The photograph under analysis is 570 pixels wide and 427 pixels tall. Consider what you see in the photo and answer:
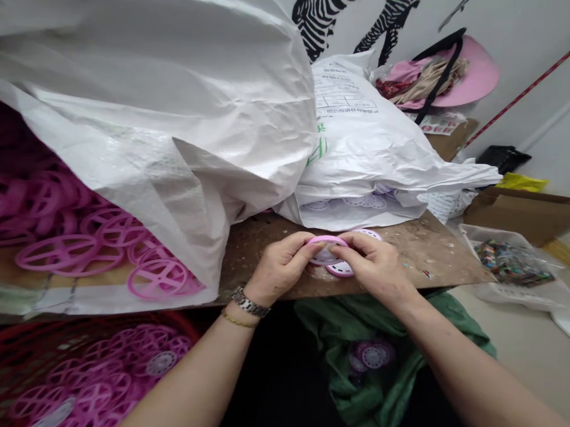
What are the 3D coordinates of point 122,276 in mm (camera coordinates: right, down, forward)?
(-213, 111, 303)

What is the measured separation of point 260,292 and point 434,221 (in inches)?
16.81

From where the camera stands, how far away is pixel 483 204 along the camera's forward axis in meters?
1.159

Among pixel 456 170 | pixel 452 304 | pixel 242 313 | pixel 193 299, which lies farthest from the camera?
pixel 452 304

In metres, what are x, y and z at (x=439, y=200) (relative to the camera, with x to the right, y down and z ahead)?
(0.831, -0.092, 0.949)

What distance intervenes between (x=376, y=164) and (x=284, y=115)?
0.200 metres

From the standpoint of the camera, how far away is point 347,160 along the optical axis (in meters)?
0.380

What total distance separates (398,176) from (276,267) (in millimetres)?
318

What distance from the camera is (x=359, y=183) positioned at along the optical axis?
37.1cm

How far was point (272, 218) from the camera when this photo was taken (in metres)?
0.439

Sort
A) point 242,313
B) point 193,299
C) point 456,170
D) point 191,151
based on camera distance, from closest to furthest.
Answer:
point 191,151
point 242,313
point 193,299
point 456,170

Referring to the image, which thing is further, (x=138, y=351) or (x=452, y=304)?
(x=138, y=351)

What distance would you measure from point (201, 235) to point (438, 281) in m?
0.367

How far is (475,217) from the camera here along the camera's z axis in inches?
48.06

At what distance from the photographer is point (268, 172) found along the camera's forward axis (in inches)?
9.34

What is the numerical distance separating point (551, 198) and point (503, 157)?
0.651 m

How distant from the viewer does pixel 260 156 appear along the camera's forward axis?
0.257 meters

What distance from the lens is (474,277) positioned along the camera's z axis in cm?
29.6

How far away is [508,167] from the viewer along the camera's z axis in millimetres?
1401

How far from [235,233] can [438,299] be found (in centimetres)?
68.7

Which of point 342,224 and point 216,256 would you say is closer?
point 216,256

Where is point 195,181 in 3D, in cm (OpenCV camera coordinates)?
(-7.5, -3.6, 18.4)
